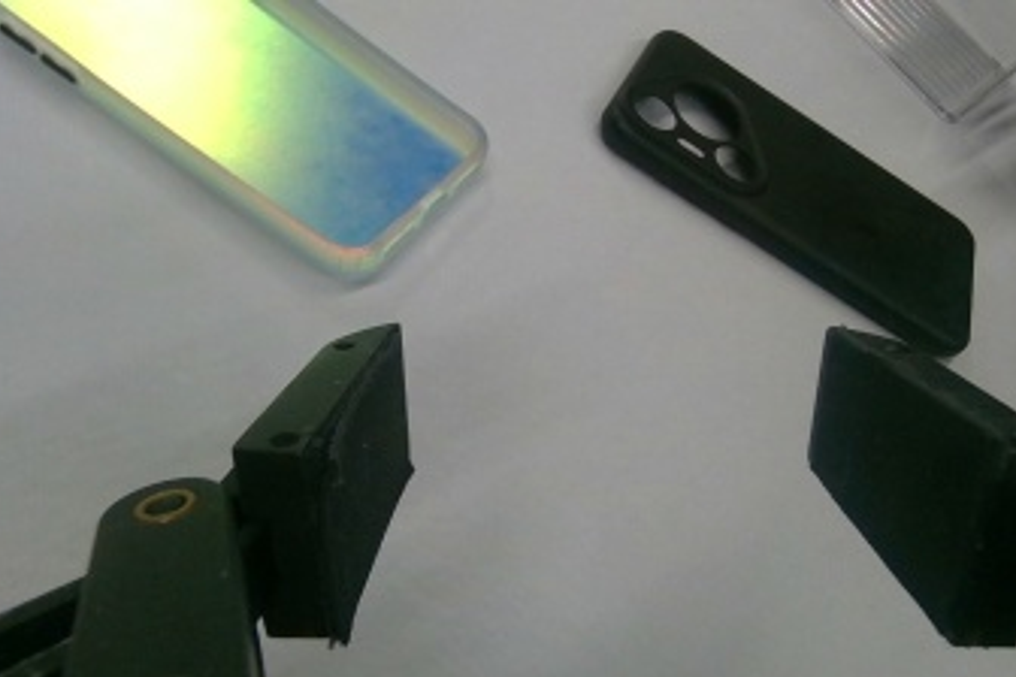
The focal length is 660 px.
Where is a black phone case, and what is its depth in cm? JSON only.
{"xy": [781, 182], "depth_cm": 24.9}
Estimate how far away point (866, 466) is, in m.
0.094
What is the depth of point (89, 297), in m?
0.156
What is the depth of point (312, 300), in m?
0.175
